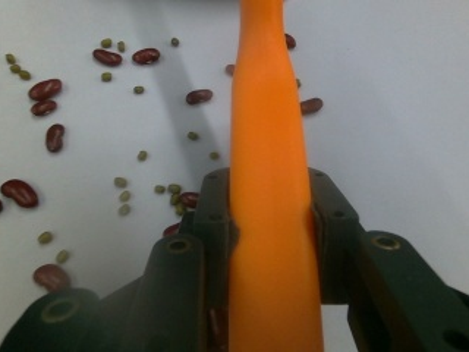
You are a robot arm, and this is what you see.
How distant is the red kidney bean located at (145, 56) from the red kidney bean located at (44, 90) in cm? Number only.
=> 5.3
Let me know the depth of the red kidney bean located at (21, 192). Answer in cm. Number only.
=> 13.3
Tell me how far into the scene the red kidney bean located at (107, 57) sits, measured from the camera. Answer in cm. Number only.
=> 16.8
